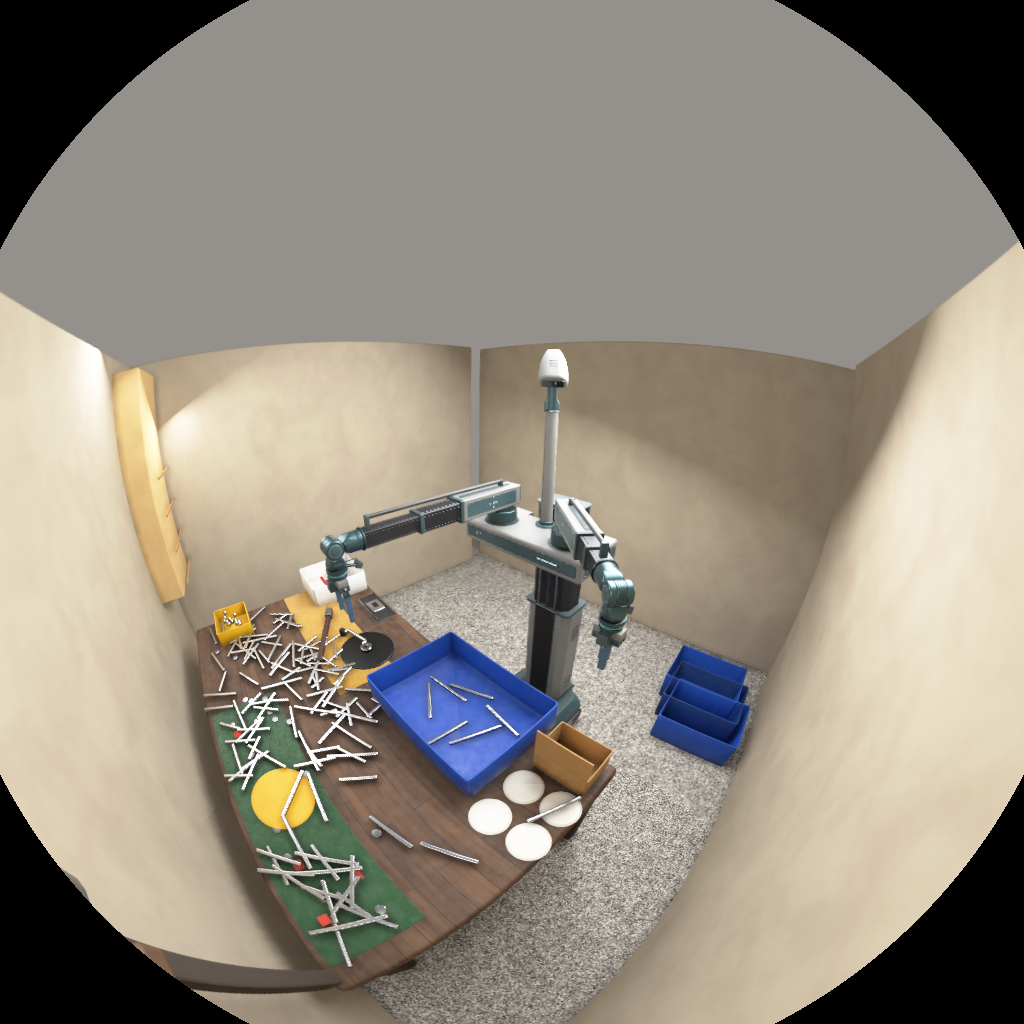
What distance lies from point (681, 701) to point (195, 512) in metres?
3.479

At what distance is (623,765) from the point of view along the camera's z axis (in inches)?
61.58

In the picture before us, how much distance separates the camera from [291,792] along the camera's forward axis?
0.726 m

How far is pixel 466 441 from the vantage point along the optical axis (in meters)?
3.492

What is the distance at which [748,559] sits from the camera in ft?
6.861

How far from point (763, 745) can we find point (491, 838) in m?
1.441

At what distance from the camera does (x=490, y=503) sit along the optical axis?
135.8 centimetres

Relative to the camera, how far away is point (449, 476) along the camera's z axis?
11.302 feet

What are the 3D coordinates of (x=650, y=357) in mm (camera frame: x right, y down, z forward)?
(1023, -1141, 2249)

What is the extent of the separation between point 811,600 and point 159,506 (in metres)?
3.882

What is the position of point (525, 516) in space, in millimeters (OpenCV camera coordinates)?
(60, 20, 1545)

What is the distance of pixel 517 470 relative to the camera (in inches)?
135.20

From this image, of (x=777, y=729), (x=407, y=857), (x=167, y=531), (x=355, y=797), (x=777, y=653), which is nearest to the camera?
(x=407, y=857)

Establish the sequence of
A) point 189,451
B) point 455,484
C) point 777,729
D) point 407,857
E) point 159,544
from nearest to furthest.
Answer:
point 407,857, point 777,729, point 159,544, point 189,451, point 455,484

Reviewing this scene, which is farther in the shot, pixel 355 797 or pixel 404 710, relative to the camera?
pixel 404 710

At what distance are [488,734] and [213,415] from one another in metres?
2.516

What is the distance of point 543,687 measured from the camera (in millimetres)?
1812

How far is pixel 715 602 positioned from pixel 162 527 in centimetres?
378.8

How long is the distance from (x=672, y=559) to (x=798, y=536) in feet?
3.355

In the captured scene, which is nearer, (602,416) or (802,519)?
(802,519)

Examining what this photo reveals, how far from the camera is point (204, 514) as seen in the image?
177.7cm

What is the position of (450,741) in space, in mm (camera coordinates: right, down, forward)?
(-225, 838, 1062)

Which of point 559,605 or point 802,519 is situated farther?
point 802,519
